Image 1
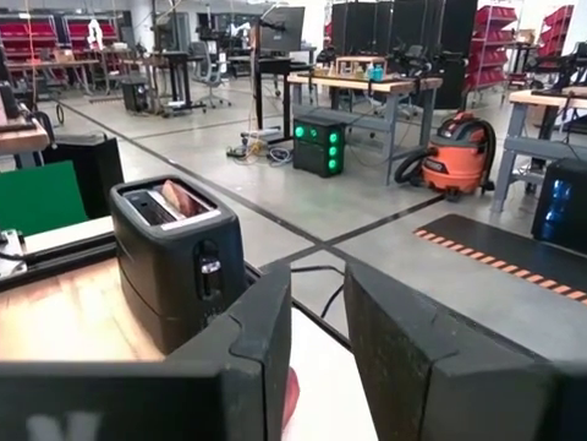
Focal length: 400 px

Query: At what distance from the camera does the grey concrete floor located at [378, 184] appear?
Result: I'd say 344cm.
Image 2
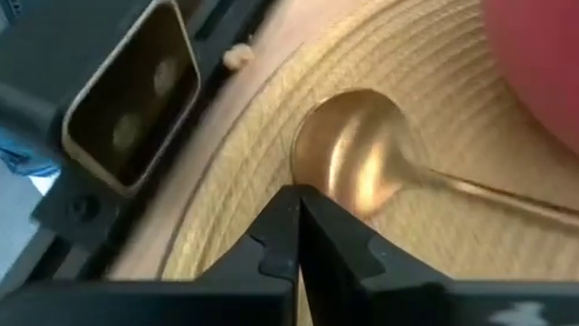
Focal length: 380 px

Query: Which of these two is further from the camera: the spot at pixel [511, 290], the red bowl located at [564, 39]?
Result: The red bowl located at [564, 39], I'd say.
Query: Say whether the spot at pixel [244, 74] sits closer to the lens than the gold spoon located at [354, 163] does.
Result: no
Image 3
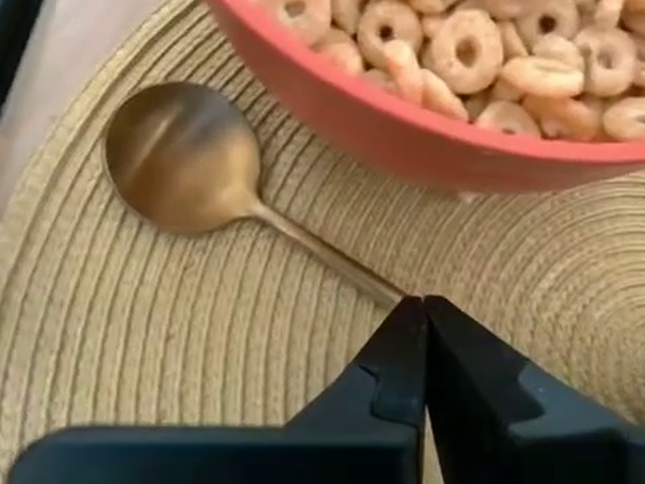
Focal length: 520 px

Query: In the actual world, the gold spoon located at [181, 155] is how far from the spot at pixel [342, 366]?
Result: That's roughly 7cm.
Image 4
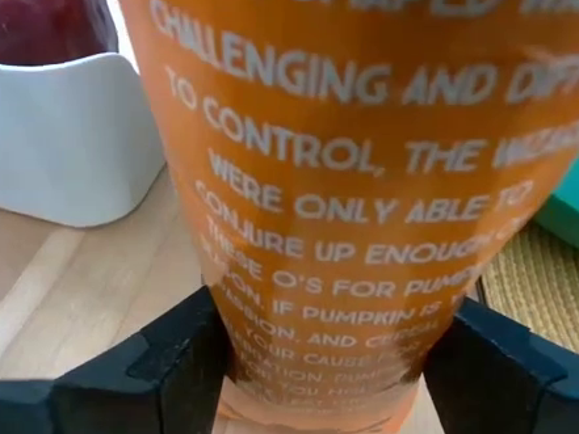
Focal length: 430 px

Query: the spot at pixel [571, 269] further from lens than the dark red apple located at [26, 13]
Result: yes
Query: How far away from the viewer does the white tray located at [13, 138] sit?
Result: I'd say 13cm.
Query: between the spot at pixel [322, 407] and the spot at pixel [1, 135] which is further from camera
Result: My answer is the spot at pixel [1, 135].
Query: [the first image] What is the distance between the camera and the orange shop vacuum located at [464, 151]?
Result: Maybe 302cm.
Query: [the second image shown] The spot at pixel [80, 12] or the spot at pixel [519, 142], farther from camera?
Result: The spot at pixel [519, 142] is deeper.
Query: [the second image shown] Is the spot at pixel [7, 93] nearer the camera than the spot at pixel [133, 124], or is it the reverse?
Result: Looks like the spot at pixel [7, 93].
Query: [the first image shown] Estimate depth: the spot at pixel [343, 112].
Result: 373cm, roughly.
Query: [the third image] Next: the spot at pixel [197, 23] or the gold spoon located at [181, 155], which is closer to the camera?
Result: That would be the gold spoon located at [181, 155].
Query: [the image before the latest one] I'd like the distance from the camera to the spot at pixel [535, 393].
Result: Roughly 6cm.
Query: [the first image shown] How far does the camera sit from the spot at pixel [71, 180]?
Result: It's roughly 175cm from the lens.
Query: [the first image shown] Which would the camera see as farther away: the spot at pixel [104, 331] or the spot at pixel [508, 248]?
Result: The spot at pixel [508, 248], it's more distant.
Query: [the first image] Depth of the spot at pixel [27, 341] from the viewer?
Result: The depth is 50cm.
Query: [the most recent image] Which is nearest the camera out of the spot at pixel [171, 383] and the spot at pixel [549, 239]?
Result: The spot at pixel [171, 383] is closest.
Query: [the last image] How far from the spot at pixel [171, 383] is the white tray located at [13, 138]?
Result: I get 11cm.
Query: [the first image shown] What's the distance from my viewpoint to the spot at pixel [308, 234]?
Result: I'd estimate 261cm.
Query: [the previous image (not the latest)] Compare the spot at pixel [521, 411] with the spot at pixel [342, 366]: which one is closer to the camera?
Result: The spot at pixel [521, 411] is the nearer one.
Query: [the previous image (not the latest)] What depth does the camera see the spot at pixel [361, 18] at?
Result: 11cm or so.
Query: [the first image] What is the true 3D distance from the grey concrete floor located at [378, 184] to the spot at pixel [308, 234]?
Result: Estimated: 111cm.
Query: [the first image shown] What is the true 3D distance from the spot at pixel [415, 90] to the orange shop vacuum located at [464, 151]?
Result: Around 72cm, point to point.
